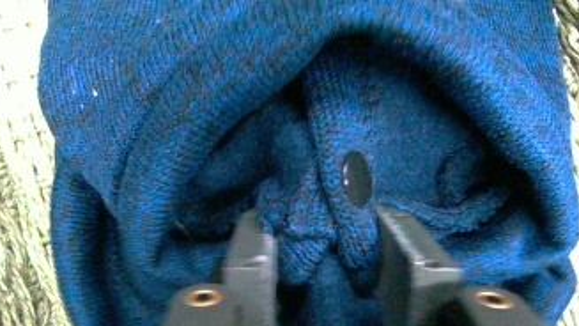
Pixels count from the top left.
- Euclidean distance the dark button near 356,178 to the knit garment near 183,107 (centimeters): 4.2
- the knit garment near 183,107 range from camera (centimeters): 8.3
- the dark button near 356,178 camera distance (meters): 0.091
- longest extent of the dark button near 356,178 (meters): 0.013
